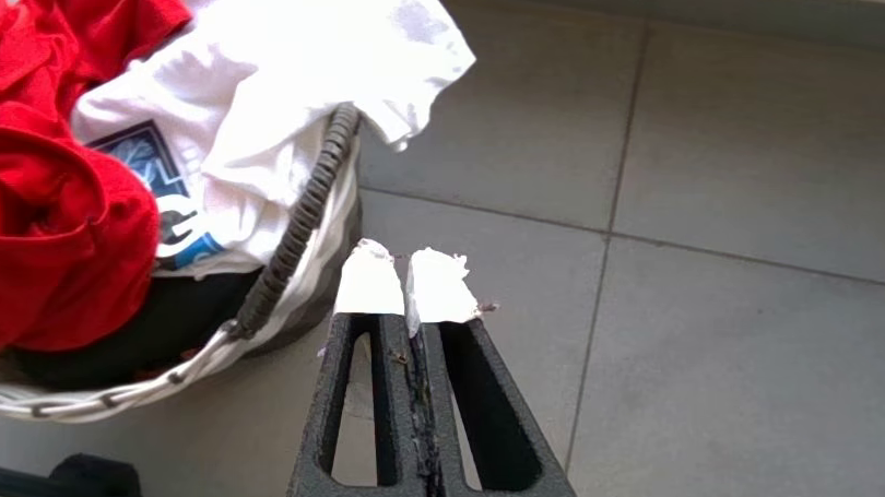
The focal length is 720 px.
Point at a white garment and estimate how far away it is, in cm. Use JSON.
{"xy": [320, 31], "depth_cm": 41.0}
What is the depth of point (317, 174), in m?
0.344
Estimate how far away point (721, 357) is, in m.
0.711
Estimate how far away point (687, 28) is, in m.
0.750
